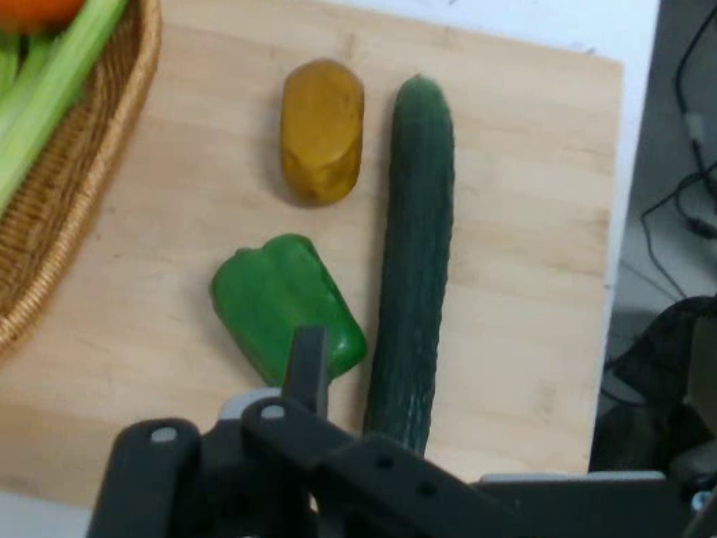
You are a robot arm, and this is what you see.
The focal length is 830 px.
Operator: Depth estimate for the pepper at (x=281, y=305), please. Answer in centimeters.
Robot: 42.8cm
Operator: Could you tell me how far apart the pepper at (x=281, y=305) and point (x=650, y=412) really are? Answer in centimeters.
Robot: 67.8cm
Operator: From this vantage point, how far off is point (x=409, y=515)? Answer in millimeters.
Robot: 104mm
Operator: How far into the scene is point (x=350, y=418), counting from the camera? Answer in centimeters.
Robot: 46.7cm
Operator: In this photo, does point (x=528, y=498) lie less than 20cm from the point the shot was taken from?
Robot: Yes
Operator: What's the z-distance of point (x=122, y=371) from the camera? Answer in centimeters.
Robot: 47.1cm
